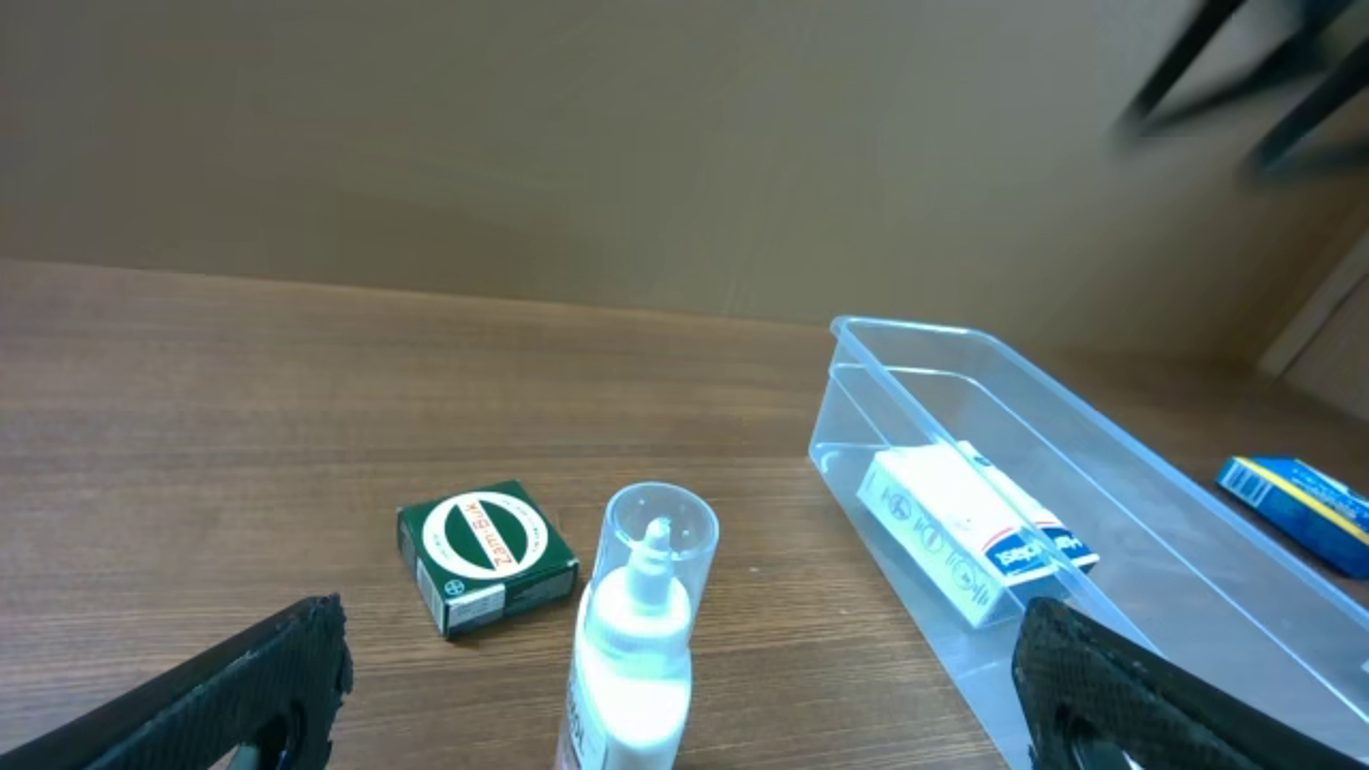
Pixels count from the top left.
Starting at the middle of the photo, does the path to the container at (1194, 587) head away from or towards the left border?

away from

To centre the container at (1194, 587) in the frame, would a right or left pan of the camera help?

right

